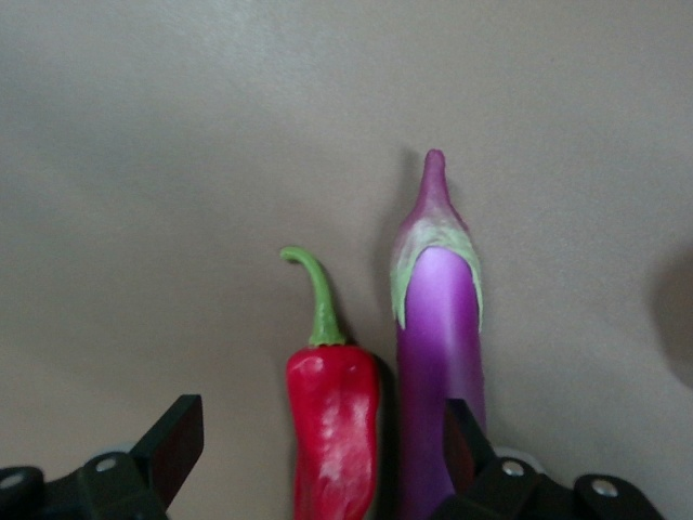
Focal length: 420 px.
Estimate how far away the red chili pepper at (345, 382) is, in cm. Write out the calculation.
Physical size ≈ 4.0 cm
Edge pixels: (286, 385), (380, 381)
Apparent size = √((380 - 286)² + (385 - 381)²) = 94 px
Depth = focal length · physical size / apparent size = 420 · 4.0 / 94 = 17.9 cm
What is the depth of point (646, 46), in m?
0.174
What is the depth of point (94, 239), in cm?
21.0
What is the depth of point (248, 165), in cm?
19.8
